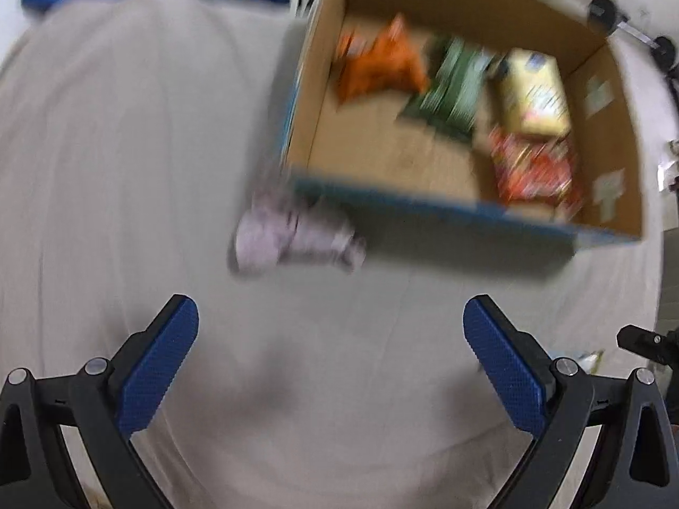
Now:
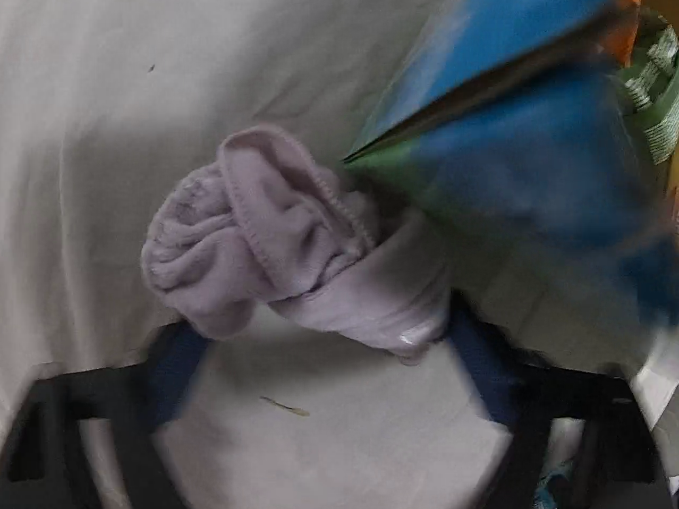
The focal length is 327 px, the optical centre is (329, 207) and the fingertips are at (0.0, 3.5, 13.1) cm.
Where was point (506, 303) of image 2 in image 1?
[401, 233]
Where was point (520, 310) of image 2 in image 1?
[414, 234]
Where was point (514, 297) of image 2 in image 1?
[405, 230]
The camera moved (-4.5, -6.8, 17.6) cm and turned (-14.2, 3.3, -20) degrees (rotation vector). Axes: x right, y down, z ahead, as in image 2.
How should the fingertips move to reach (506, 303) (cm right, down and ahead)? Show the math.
Match in image 1: (401, 233)
Lens distortion: too large to triangulate
Estimated depth: about 13.6 cm
Right of the camera: about 8.5 cm
Down from the camera: about 4.6 cm
From the fingertips = (right, down, depth) - fingertips = (8.5, 4.6, 13.6) - (0.0, 3.5, 13.1) = (8.5, 1.1, 0.5) cm
If I closed now, would that point be between the fingertips? no
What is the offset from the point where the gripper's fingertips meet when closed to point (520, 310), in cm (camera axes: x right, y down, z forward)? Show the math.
Match in image 1: (414, 234)
Lens distortion: too large to triangulate
Estimated depth: about 13.7 cm
Right of the camera: about 9.6 cm
Down from the camera: about 5.2 cm
From the fingertips = (right, down, depth) - fingertips = (9.6, 5.2, 13.7) - (0.0, 3.5, 13.1) = (9.6, 1.7, 0.6) cm
If I closed now, would that point be between the fingertips? no
